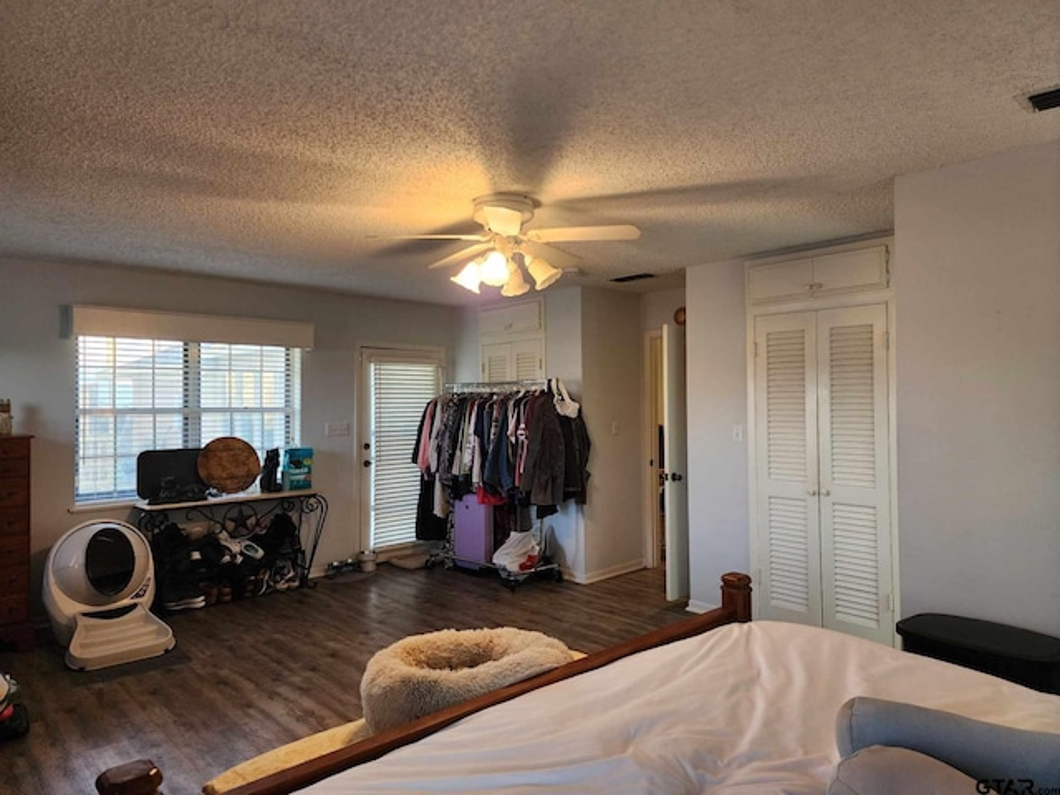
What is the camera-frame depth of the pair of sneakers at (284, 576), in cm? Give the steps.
Edges: (284, 559), (284, 590)
Physical span across the view ≈ 24.1 cm
Span in the image = 590 − 559 = 31 px
Focal length ≈ 680 px
Depth = focal length × physical span / span in the image = 680 × 24.1 / 31 = 528.6 cm
